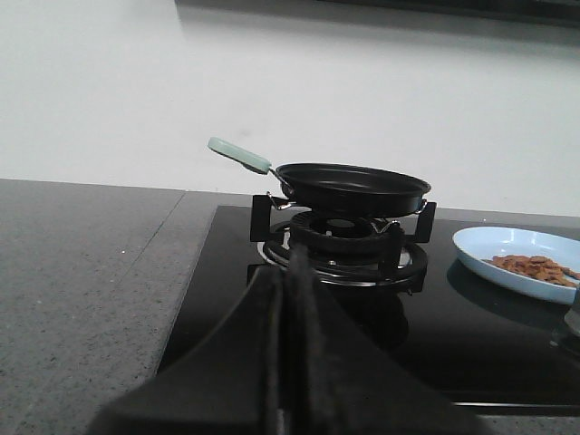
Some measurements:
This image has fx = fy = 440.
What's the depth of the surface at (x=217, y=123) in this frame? about 28.7 in
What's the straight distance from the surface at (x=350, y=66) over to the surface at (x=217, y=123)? about 9.2 in
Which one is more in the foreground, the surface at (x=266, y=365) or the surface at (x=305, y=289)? the surface at (x=266, y=365)
